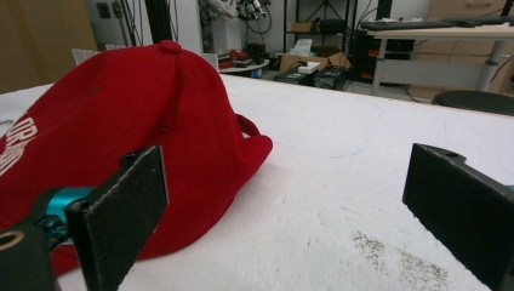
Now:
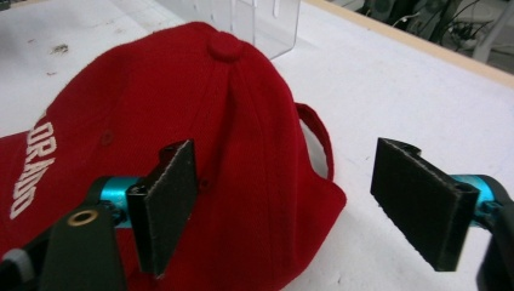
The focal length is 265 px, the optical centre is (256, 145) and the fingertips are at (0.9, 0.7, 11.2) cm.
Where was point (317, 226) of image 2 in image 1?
[256, 154]
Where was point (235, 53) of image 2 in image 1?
[178, 49]
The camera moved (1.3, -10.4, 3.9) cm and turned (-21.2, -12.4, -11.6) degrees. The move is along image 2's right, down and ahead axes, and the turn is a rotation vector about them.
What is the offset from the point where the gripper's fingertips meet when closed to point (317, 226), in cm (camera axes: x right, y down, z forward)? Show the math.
In image 1: (256, 154)
Lens distortion: small
Corrected for the turn = (256, 154) rotated by (21.2, 12.4, 11.6) degrees = (325, 58)
Parallax in y = 58 - 226 = -168 px
Pixels from centre = 58 - 145 = -87 px
Depth = (focal length · move down - pixels from centre · move ahead) / parallax = (265 · (-10.4) - (-87) · 3.9) / (-168) = (-2756 - (-339.3)) / (-168) = -2416.7 / (-168) = 14.4 cm
Right of the camera = (x - centre x) · depth / focal length = (317 - 256) · 14.4 / 265 = 3.3 cm
Down from the camera = (y - centre y) · depth / focal length = (226 - 145) · 14.4 / 265 = 4.4 cm
From the fingertips = (right, down, depth) - fingertips = (3.3, 4.4, 14.4) - (0.9, 0.7, 11.2) = (2.4, 3.7, 3.2) cm
Between the fingers? no
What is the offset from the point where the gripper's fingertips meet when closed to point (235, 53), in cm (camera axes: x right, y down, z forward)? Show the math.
In image 1: (178, 49)
Lens distortion: small
Corrected for the turn = (178, 49) rotated by (21.2, 12.4, 11.6) degrees = (262, -91)
Parallax in y = -91 - 53 = -144 px
Pixels from centre = -91 - 145 = -236 px
Depth = (focal length · move down - pixels from centre · move ahead) / parallax = (265 · (-10.4) - (-236) · 3.9) / (-144) = (-2756 - (-920.4)) / (-144) = -1835.6 / (-144) = 12.7 cm
Right of the camera = (x - centre x) · depth / focal length = (235 - 256) · 12.7 / 265 = -1.0 cm
Down from the camera = (y - centre y) · depth / focal length = (53 - 145) · 12.7 / 265 = -4.4 cm
From the fingertips = (right, down, depth) - fingertips = (-1.0, -4.4, 12.7) - (0.9, 0.7, 11.2) = (-1.9, -5.1, 1.5) cm
Between the fingers? no
